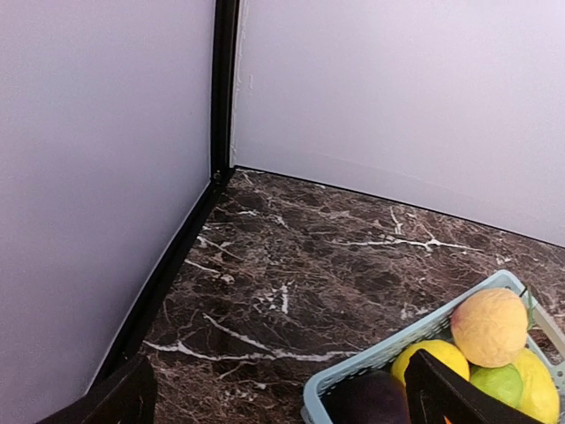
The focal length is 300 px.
The orange-green fruit at (489, 322) lies roughly 8.5 in from the fingertips.
In the wrist camera frame, the gripper points at the food at (372, 397) by going down.
The straight-line distance between the gripper tips and the basket at (377, 357) is 6.4 in.
In this image, the food at (372, 397) sits on the gripper's right.
